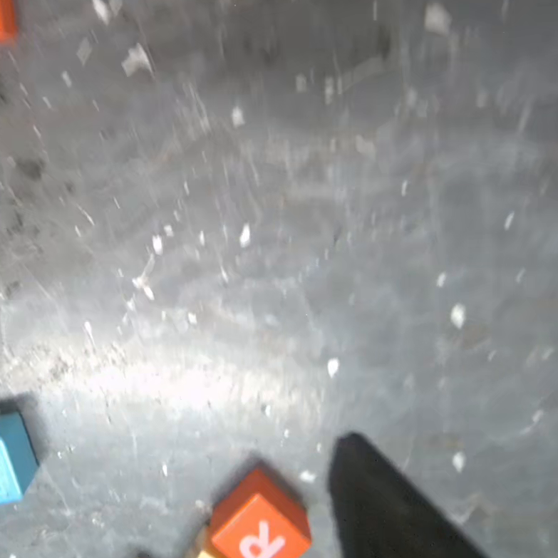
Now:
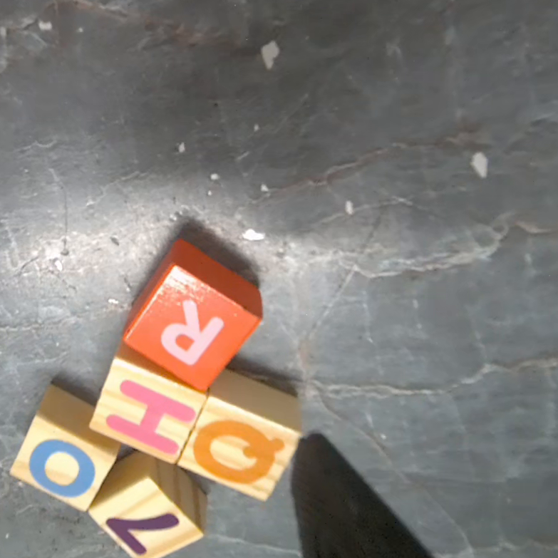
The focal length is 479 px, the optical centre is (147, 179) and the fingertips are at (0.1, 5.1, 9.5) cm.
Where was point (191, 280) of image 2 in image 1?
[267, 506]
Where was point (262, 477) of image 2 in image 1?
out of view
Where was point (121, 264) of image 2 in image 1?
[210, 477]
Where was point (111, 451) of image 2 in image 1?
out of view
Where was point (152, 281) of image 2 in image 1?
[235, 498]
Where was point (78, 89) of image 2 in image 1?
[203, 357]
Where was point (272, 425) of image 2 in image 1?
out of view
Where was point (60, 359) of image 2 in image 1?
[149, 539]
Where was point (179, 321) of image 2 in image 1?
[254, 534]
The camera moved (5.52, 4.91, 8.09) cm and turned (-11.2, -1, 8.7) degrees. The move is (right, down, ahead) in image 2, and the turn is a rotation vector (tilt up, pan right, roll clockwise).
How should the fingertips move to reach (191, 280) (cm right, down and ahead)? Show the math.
In image 1: (267, 506)
Lens distortion: small
With the camera's turn undone = (267, 506) rotated by (11.2, 1, -8.7) degrees = (301, 366)
Shift in x = 301 − 191 = 110 px
Pixels from centre = 301 − 147 = 154 px
Depth = (focal length × move right − pixels from centre × move ahead) ÷ shift = (479 × 5.52 − 154 × 8.09) ÷ 110 = (2644.08 − 1245.86) ÷ 110 = 1398.22 ÷ 110 = 12.7 cm
Right of the camera ≈ 1.1 cm
Down from the camera ≈ 2.5 cm
Offset = (right, down, depth) − fingertips = (1.1, 2.5, 12.7) − (0.1, 5.1, 9.5) = (1.0, -2.6, 3.2) cm
Between the fingers? no
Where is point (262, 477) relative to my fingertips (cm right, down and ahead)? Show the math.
In image 1: out of view, so can't triangulate
Depth ≈ 15.1 cm
Right of the camera ≈ 3.6 cm
Down from the camera ≈ 8.8 cm
Offset = (right, down, depth) − fingertips = (3.6, 8.8, 15.1) − (0.1, 5.1, 9.5) = (3.5, 3.7, 5.6) cm
Between the fingers? no
